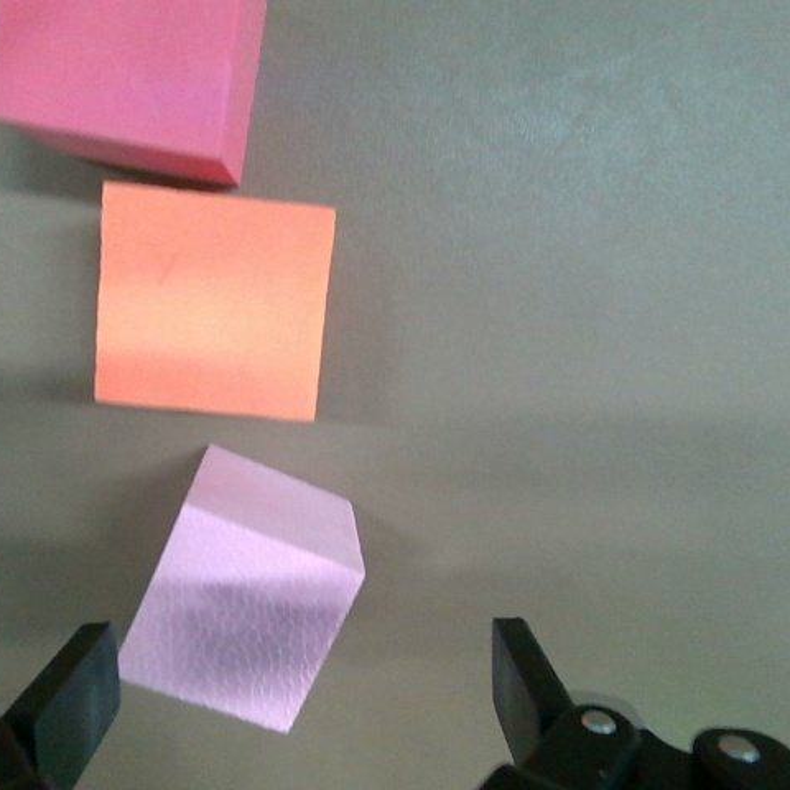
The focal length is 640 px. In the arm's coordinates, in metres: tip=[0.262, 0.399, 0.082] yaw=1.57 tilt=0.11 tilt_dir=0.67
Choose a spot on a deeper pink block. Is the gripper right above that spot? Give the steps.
Deeper pink block: pixel (127, 84)
Spot straight below the gripper: (306, 579)
Error right in the picture ≈ -0.042 m
Error up in the picture ≈ 0.138 m
Picture right, in the arm's axes = (cos(yaw), sin(yaw)) = (cos(1.57), sin(1.57)) = (0.001, 1.000)
Picture up, in the arm's axes = (-sin(yaw), cos(yaw)) = (-1.000, 0.001)
Move = error right × picture right + error up × picture up = -0.042 × (0.001, 1.000) + 0.138 × (-1.000, 0.001) = (-0.138, -0.042) m
Goal = tip + move = (0.262, 0.399) + (-0.138, -0.042) = (0.124, 0.357) m
Distance to move = √((-0.138)² + (-0.042)²) = 0.144 m
Lined up (within 0.02 m)? 0.144 ≥ 0.02, so no
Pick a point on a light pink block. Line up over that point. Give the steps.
Light pink block: pixel (242, 590)
Spot straight below the gripper: (306, 579)
Error right in the picture ≈ -0.019 m
Error up in the picture ≈ -0.002 m
Picture right, in the arm's axes = (cos(yaw), sin(yaw)) = (cos(1.57), sin(1.57)) = (0.001, 1.000)
Picture up, in the arm's axes = (-sin(yaw), cos(yaw)) = (-1.000, 0.001)
Move = error right × picture right + error up × picture up = -0.019 × (0.001, 1.000) + (-0.002) × (-1.000, 0.001) = (0.002, -0.019) m
Goal = tip + move = (0.262, 0.399) + (0.002, -0.019) = (0.264, 0.380) m
Distance to move = √(0.002² + (-0.019)²) = 0.019 m
Already lined up (within 0.02 m)? 0.019 < 0.02, so yes
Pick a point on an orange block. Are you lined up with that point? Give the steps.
Orange block: pixel (213, 302)
Spot straight below the gripper: (306, 579)
Error right in the picture ≈ -0.024 m
Error up in the picture ≈ 0.083 m
Picture right, in the arm's axes = (cos(yaw), sin(yaw)) = (cos(1.57), sin(1.57)) = (0.001, 1.000)
Picture up, in the arm's axes = (-sin(yaw), cos(yaw)) = (-1.000, 0.001)
Move = error right × picture right + error up × picture up = -0.024 × (0.001, 1.000) + 0.083 × (-1.000, 0.001) = (-0.083, -0.024) m
Goal = tip + move = (0.262, 0.399) + (-0.083, -0.024) = (0.179, 0.375) m
Distance to move = √((-0.083)² + (-0.024)²) = 0.086 m
Lined up (within 0.02 m)? 0.086 ≥ 0.02, so no
